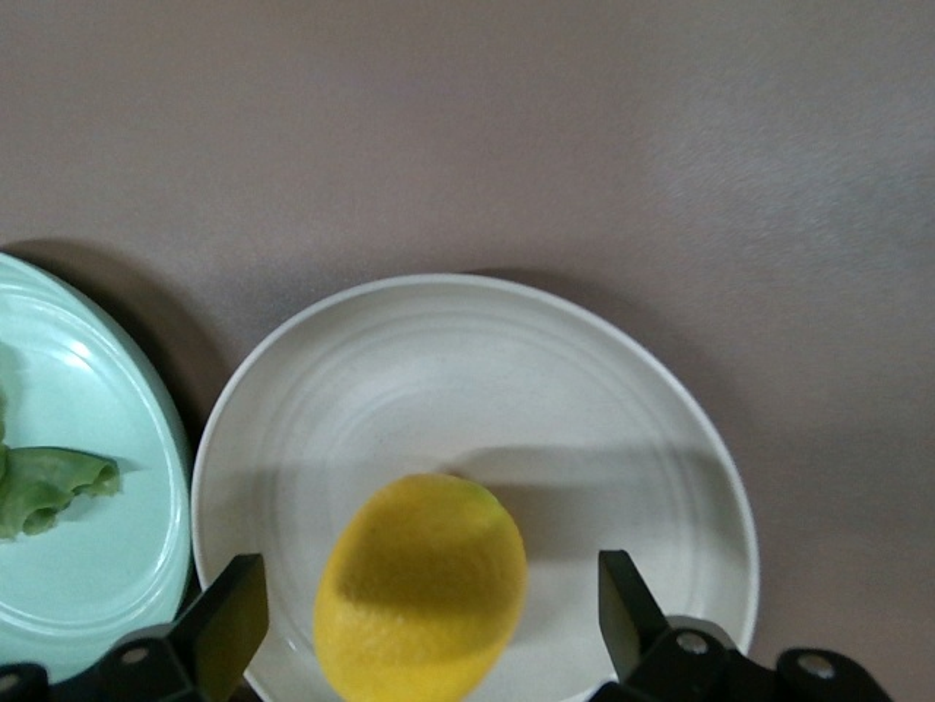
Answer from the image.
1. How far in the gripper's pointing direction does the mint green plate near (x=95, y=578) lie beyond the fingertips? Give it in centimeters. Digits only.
8.4
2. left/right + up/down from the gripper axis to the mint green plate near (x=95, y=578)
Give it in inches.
left: 6.2, down: 2.0
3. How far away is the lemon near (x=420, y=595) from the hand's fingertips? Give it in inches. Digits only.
0.5
